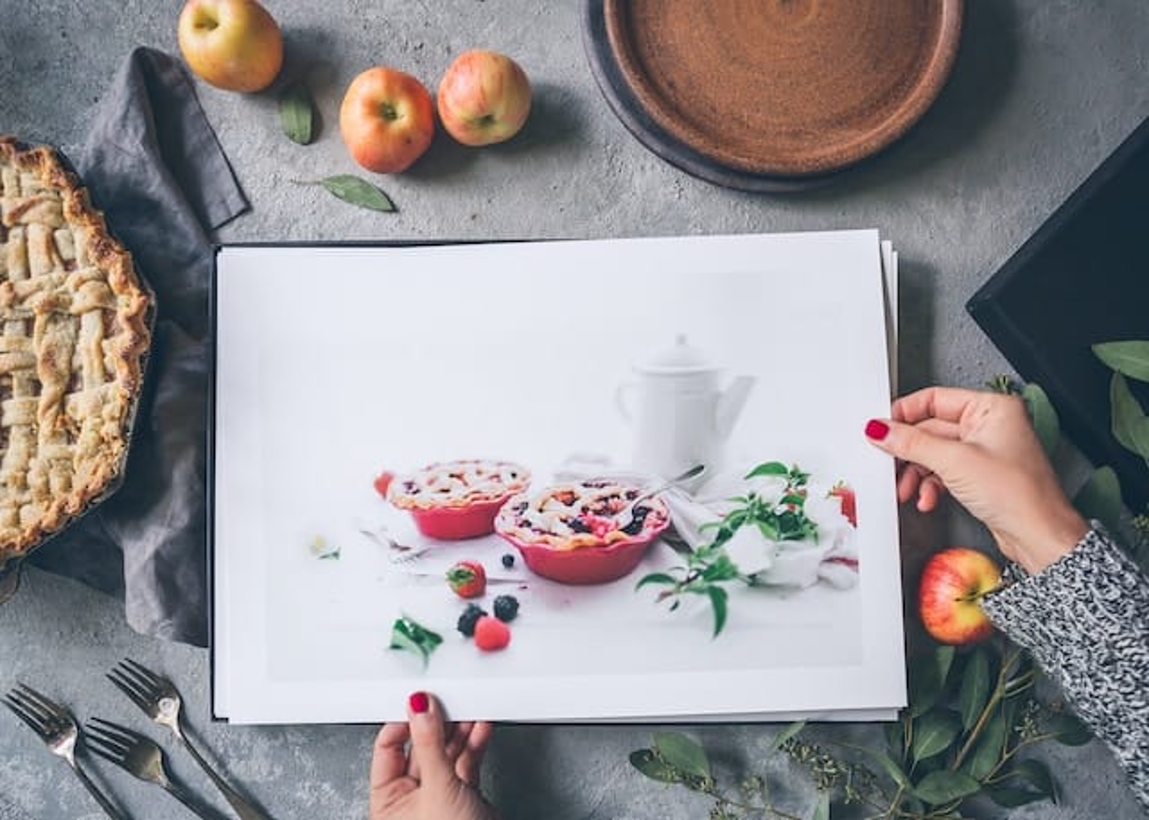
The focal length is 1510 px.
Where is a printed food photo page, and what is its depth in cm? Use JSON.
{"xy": [557, 479], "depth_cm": 95.1}
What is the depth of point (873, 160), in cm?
94.5
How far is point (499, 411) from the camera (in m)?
0.956
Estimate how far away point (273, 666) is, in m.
0.954
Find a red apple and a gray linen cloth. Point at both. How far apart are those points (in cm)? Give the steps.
Red apple: at (386, 119), depth ≈ 94.2 cm
Gray linen cloth: at (167, 436), depth ≈ 93.9 cm
Difference in the image plane ≈ 24.0 cm
Depth difference = 94.2 − 93.9 = 0.3 cm
Straight-line distance = √(difference in the image plane² + depth difference²) = √(24.0² + 0.3²) = 24.0 cm
